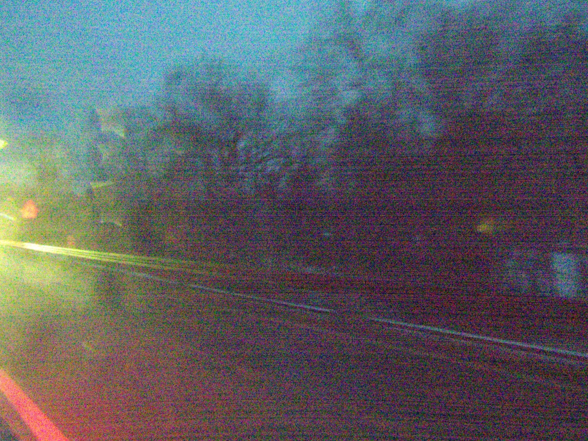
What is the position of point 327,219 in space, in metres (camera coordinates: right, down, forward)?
(3.48, -0.06, 39.75)

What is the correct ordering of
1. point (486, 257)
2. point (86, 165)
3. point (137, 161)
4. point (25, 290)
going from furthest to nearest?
point (86, 165) > point (137, 161) > point (486, 257) > point (25, 290)

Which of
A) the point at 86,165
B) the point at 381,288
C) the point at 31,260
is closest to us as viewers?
the point at 31,260

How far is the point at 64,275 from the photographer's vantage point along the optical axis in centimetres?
1255

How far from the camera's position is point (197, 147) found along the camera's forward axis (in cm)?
4856

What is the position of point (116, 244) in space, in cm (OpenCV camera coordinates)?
(-2278, 300, 4851)

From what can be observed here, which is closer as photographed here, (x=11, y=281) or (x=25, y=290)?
(x=25, y=290)

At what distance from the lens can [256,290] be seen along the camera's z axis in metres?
29.0

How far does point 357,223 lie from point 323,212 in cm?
693

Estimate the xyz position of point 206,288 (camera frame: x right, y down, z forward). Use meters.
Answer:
(-5.62, 4.27, 24.50)

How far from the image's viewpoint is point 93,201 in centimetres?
6223

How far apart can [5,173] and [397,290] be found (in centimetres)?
2933

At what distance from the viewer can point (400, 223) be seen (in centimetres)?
3091

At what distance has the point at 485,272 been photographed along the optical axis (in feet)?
89.9

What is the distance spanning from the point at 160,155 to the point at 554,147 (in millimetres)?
36031

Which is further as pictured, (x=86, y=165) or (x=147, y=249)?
(x=86, y=165)

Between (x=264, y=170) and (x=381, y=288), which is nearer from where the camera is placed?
(x=381, y=288)

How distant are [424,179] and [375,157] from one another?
21.2 feet

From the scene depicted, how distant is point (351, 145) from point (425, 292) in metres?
13.8

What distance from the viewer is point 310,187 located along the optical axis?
39.8 metres

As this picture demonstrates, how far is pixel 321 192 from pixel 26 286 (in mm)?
30396

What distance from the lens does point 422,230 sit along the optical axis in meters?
27.8

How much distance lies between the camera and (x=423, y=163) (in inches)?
1307
